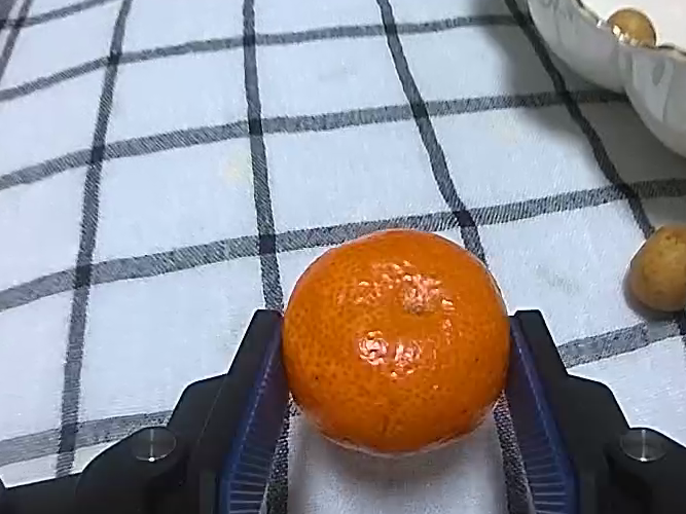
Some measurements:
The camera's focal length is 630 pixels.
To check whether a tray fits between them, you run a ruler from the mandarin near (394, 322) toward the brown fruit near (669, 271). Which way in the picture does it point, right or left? Right
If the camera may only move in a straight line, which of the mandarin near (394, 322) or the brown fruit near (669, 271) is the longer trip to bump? The brown fruit
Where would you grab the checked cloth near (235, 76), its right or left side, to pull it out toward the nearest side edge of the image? Left
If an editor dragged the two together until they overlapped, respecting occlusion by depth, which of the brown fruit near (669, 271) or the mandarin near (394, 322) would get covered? The brown fruit
